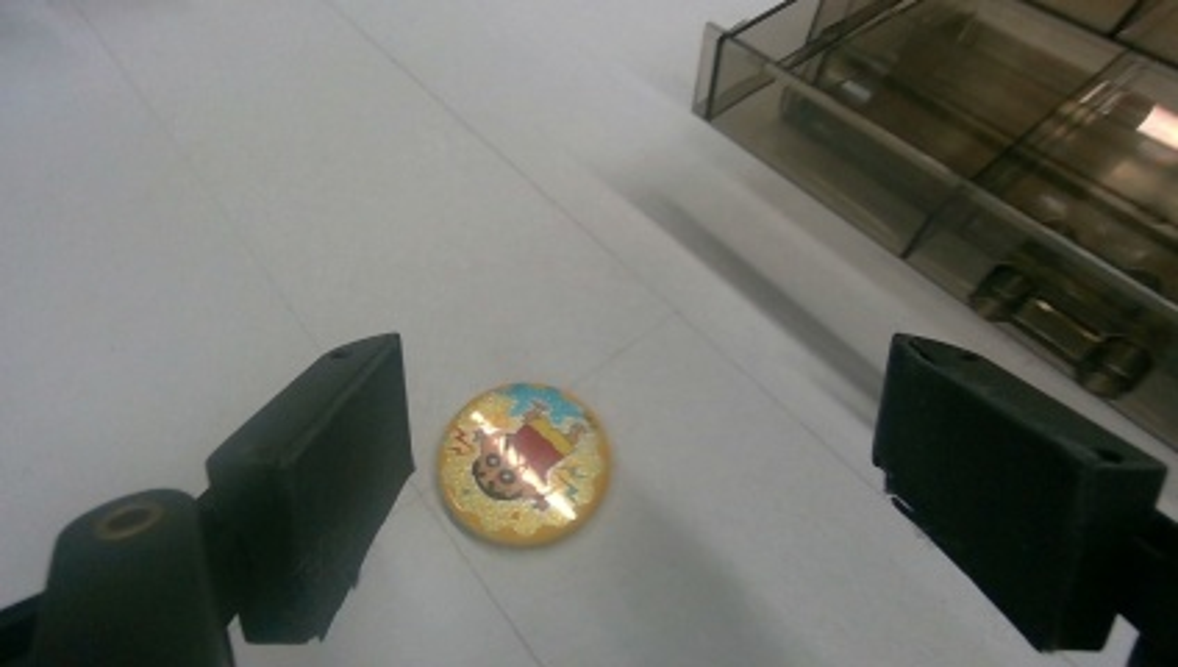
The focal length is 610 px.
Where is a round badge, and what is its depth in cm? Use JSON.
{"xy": [526, 446], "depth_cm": 15.5}
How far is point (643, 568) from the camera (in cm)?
14.7
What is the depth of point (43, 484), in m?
0.152
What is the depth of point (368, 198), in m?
0.212
